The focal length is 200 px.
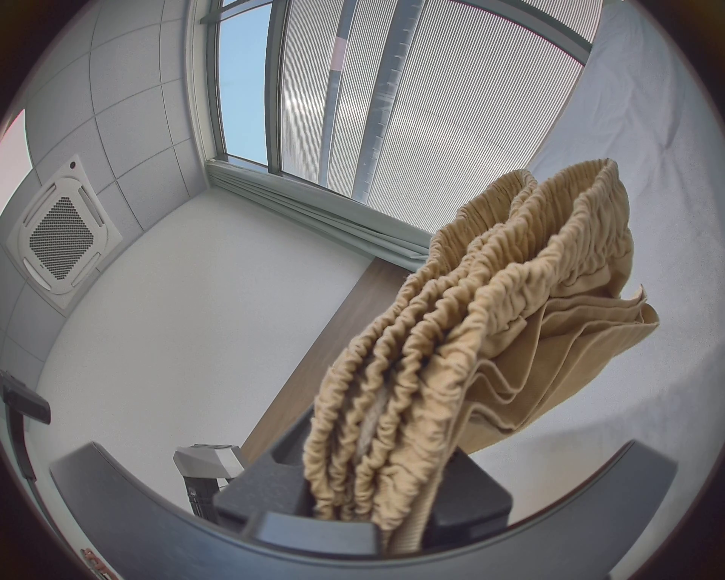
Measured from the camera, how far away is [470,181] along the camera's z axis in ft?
2.856

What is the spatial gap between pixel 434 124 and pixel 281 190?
3.685 ft

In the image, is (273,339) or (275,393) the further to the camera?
(273,339)

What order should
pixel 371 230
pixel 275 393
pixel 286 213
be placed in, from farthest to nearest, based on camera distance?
pixel 286 213
pixel 371 230
pixel 275 393

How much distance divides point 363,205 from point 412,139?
48.8 cm

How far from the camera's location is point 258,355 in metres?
0.916

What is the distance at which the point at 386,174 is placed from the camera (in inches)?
42.15

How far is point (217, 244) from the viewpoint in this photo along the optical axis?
50.51 inches

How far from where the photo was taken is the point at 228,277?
1.144m

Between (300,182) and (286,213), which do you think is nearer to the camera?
(300,182)

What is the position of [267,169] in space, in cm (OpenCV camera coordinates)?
(-83.9, -107.2, 146.8)

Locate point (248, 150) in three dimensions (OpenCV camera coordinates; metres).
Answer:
(-1.082, -1.336, 1.465)

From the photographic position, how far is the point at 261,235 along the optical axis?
1407 mm

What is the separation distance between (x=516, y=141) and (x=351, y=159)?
0.940 metres

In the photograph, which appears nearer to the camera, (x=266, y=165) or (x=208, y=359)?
(x=208, y=359)

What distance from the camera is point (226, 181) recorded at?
1.535 meters

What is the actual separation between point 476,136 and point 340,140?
0.799 m

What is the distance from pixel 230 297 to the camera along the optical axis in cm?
107.0

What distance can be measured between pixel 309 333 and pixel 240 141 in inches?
76.52

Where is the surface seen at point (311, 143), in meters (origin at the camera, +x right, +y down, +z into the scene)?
(-0.353, -1.029, 1.153)

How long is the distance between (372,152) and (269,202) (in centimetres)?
95.6

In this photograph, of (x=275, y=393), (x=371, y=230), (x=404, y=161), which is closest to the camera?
(x=275, y=393)

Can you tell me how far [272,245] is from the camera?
53.91 inches
